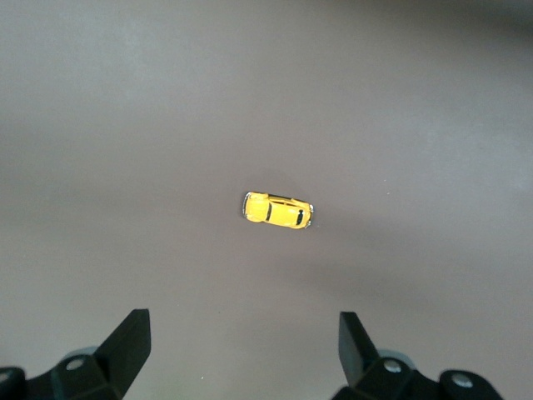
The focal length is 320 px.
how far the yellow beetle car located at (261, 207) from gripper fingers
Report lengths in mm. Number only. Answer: 349
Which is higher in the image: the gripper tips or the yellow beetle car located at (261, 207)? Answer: the yellow beetle car located at (261, 207)
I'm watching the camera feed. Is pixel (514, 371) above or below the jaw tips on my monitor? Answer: below
